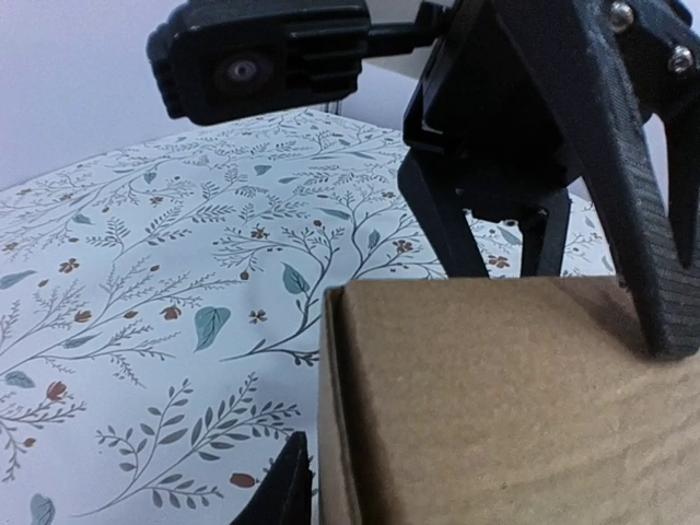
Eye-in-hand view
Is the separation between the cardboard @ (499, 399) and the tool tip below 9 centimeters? yep
